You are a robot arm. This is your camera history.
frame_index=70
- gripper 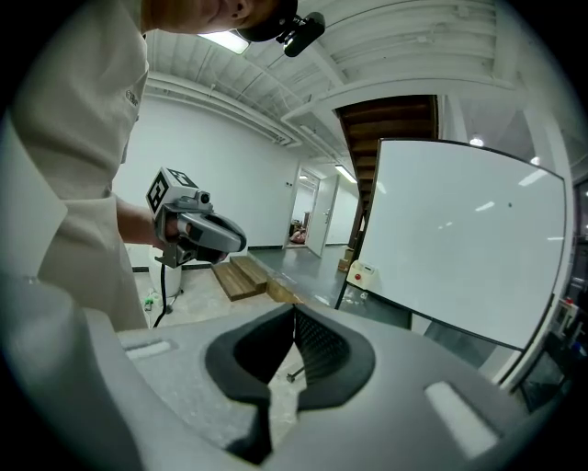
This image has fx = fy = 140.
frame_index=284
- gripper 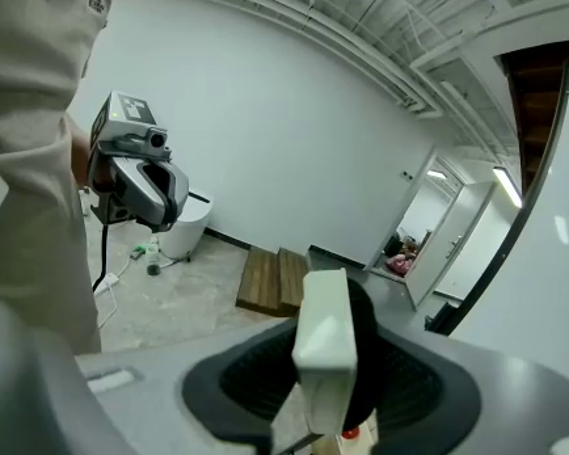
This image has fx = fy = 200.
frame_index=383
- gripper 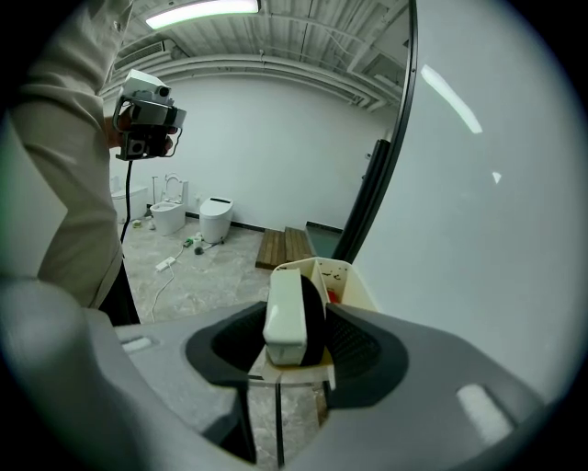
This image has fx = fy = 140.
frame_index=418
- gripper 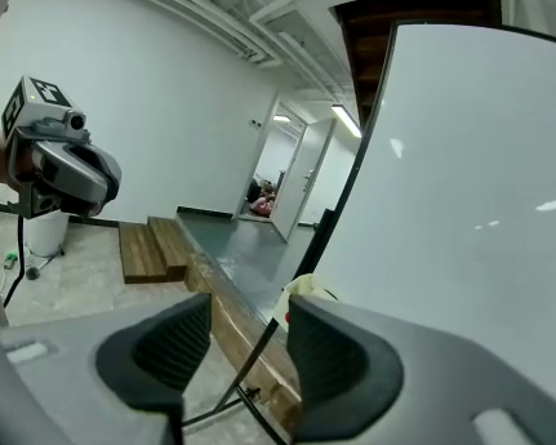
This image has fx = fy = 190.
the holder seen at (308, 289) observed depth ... 0.42 metres.
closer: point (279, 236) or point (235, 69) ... Point (235, 69).
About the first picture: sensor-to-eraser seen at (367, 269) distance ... 0.62 metres.
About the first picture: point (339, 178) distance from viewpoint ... 3.05 metres.
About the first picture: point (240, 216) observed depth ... 2.35 metres.
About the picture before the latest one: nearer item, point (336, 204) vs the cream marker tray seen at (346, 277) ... The cream marker tray seen at (346, 277).
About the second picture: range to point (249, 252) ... 2.36 metres.
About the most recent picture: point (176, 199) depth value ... 2.22 metres.
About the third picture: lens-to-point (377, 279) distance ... 0.12 metres.
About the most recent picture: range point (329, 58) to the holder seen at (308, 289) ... 2.70 metres.
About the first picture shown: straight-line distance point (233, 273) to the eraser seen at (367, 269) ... 1.99 metres.
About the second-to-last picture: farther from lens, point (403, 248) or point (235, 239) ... Point (235, 239).
